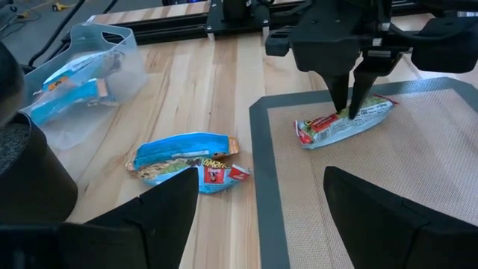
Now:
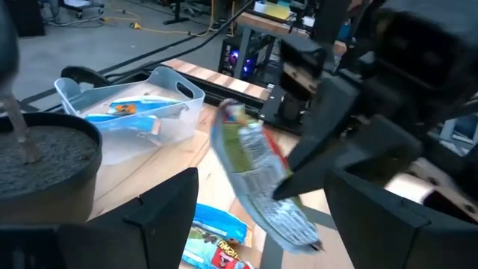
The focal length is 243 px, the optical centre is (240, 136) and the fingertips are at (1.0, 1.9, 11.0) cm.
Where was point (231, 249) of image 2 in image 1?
[217, 162]
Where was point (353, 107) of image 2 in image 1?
out of view
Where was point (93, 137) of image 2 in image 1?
[25, 121]
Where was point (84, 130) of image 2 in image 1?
[15, 121]
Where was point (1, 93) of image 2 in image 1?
out of view
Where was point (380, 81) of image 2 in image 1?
out of view
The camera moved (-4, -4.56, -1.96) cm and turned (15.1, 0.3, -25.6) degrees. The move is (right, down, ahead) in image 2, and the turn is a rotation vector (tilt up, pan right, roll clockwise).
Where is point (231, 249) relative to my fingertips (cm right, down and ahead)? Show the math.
In image 1: (217, 162)
Lens distortion: small
Without the rotation = (217, 162) rotated by (-15.1, -0.3, 25.6) degrees = (190, 214)
Disparity in x = 190 - 231 = -41 px
Pixels from centre = 190 - 240 = -50 px
Depth = (focal length * move right - pixels from centre * move ahead) / disparity = (243 * (-4) - (-50) * (-1.96)) / (-41) = (-972 - 98) / (-41) = -1070 / (-41) = 26.1 cm
Right of the camera ≈ -1.0 cm
Down from the camera ≈ 12.3 cm
From the fingertips = (right, down, depth) - fingertips = (-1.0, 12.3, 26.1) - (1.0, 1.9, 11.0) = (-2.0, 10.4, 15.1) cm
Is that point where the fingertips would close? no
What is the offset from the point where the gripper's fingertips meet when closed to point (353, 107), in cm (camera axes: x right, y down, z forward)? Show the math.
In image 1: out of view, so can't triangulate
Estimated depth ≈ 15.5 cm
Right of the camera = (x - centre x) * depth / focal length = (353 - 240) * 15.5 / 243 = 7.2 cm
Down from the camera = (y - centre y) * depth / focal length = (107 - 136) * 15.5 / 243 = -1.8 cm
From the fingertips = (right, down, depth) - fingertips = (7.2, -1.8, 15.5) - (1.0, 1.9, 11.0) = (6.2, -3.7, 4.5) cm
Is that point where the fingertips would close? no
